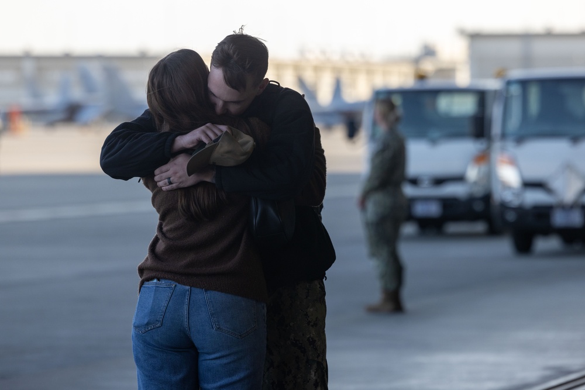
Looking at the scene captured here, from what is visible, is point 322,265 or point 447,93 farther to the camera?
point 447,93

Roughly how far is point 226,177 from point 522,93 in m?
20.9

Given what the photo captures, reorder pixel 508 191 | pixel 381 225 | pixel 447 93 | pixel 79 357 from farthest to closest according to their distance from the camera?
1. pixel 447 93
2. pixel 508 191
3. pixel 381 225
4. pixel 79 357

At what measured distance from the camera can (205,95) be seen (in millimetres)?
5793

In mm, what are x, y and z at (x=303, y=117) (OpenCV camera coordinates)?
(33, -227, 5941)

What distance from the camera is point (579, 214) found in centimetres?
2437

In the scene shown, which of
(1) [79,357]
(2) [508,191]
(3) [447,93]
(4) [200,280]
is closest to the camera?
(4) [200,280]

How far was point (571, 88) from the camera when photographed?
26375 millimetres

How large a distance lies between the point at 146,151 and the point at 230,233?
34cm

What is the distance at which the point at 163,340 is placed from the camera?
5.70 m

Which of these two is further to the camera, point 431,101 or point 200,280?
point 431,101

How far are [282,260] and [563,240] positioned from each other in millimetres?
22378

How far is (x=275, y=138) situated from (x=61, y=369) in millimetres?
7475

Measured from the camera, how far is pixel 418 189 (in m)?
30.6

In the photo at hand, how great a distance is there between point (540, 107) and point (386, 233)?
979cm

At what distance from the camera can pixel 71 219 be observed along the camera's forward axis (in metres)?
35.7

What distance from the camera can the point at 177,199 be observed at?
5770 mm

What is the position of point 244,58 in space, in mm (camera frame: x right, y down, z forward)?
(-133, -381, 5676)

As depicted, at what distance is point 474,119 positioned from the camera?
1101 inches

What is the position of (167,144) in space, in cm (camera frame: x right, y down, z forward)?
(-36, -14, 579)

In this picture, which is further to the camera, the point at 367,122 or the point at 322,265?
the point at 367,122

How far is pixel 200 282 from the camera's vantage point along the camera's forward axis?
5.66m

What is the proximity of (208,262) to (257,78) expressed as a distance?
0.54m
